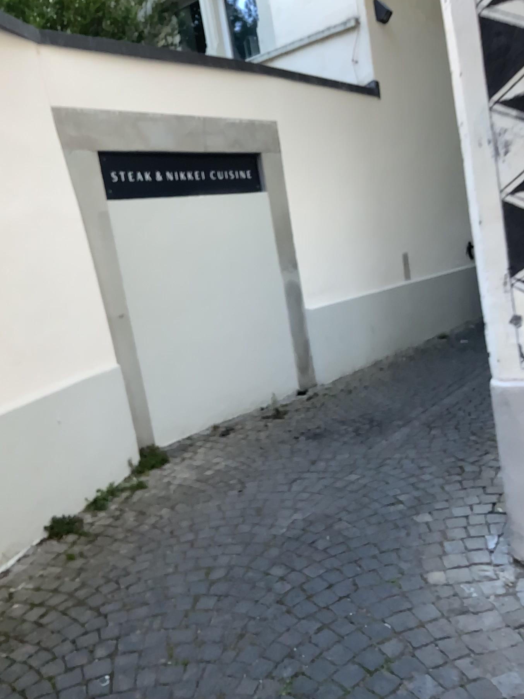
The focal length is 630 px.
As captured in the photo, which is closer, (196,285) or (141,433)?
(141,433)

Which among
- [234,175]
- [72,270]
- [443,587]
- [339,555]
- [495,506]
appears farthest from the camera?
[234,175]

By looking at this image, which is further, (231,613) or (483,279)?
(231,613)

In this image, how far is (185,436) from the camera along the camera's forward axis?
4165mm

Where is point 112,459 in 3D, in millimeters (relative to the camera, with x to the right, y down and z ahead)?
(-832, 612, 3503)

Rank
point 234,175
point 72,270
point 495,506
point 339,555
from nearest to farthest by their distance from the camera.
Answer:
point 339,555 < point 495,506 < point 72,270 < point 234,175

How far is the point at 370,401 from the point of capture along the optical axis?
453cm

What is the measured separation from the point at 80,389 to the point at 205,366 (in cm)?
120

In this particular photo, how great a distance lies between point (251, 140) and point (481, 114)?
121 inches

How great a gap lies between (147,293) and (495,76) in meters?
2.62

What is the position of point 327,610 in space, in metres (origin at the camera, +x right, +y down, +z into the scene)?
(0.21, 0.86, 2.08)

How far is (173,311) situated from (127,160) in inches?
39.2

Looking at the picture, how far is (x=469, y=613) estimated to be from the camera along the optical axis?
1973 mm

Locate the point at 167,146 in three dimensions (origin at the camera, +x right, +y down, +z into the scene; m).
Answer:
(-0.62, -1.35, 4.12)

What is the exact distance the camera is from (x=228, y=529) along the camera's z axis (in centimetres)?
275

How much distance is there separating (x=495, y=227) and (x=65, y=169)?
2473mm

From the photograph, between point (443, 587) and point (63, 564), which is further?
point (63, 564)

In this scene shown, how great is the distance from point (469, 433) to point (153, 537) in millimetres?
1846

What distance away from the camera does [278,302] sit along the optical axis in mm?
4906

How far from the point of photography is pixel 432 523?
2.53 metres

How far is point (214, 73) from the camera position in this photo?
4419mm

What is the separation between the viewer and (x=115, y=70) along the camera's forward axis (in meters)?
3.80

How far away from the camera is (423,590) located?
2.12 metres
